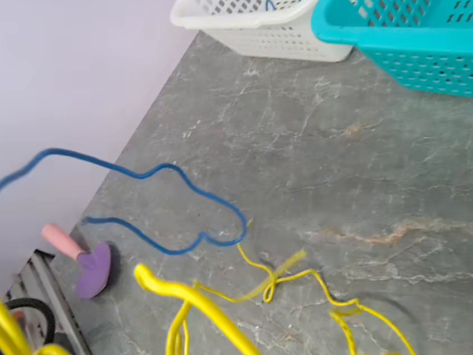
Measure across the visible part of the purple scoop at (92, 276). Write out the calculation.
Real size ≈ 7.3 cm
Edge pixels: (92, 297), (94, 246)
Size in pixels = sqrt((94 - 92)^2 + (297 - 246)^2) = 51 px
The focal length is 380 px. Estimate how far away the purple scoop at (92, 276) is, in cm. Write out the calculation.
Depth = focal length * real size / size in pixels = 380 * 7.3 / 51 = 54.4 cm
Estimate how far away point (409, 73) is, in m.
0.306
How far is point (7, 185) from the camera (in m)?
0.592
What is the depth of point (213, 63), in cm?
58.8
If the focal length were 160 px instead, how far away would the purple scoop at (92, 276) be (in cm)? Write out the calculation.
Depth = focal length * real size / size in pixels = 160 * 7.3 / 51 = 22.9 cm
